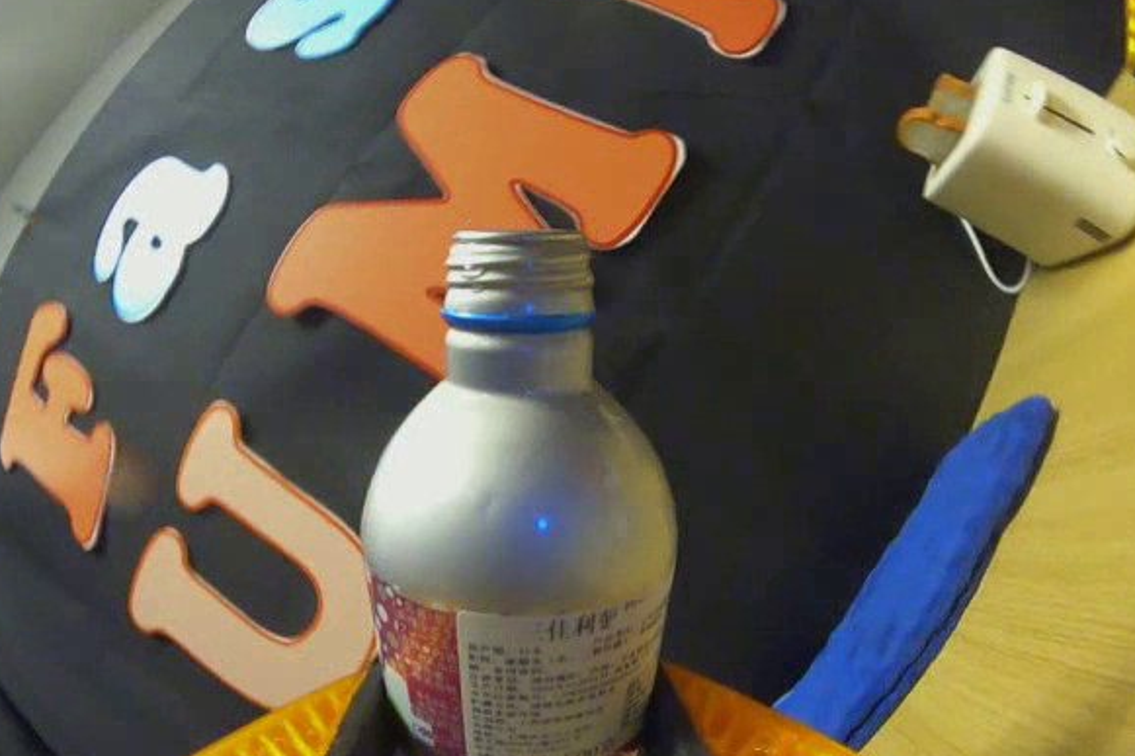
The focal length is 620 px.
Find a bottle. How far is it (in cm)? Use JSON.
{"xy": [514, 506], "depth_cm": 9.3}
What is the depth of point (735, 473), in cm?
43.9
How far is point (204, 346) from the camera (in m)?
0.574
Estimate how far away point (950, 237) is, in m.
0.464
